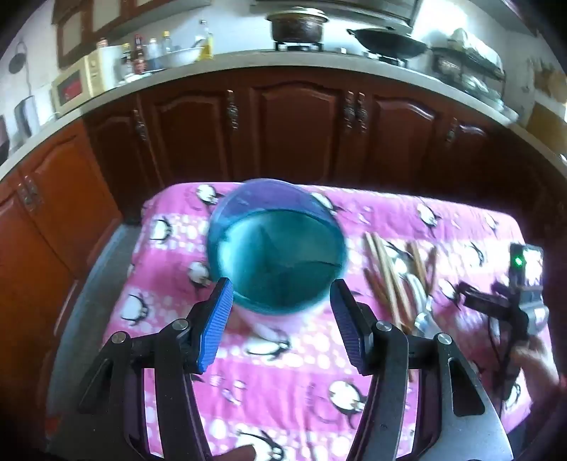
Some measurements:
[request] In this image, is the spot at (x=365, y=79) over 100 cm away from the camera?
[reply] no
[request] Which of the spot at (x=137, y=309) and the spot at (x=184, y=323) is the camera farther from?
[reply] the spot at (x=137, y=309)
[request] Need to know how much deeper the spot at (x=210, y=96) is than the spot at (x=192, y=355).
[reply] 54.3 cm
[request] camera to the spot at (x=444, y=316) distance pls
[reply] 23.6 cm
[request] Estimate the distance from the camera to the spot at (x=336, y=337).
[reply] 23.4 cm
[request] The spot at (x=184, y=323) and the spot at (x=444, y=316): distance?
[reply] 33.4 cm
